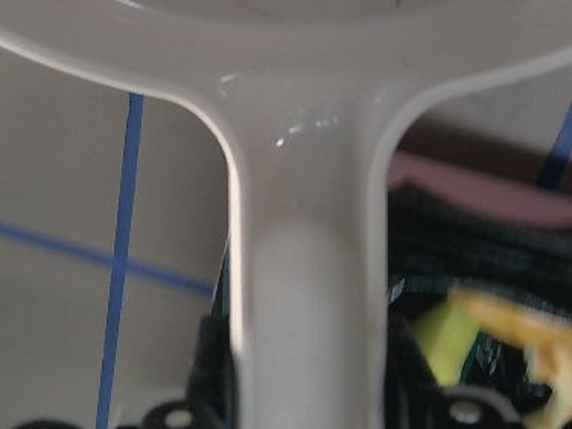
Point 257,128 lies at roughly 144 millimeters from the camera.
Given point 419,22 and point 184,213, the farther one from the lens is point 184,213.
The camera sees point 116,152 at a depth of 459 millimeters.
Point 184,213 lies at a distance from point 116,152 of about 61 millimeters.
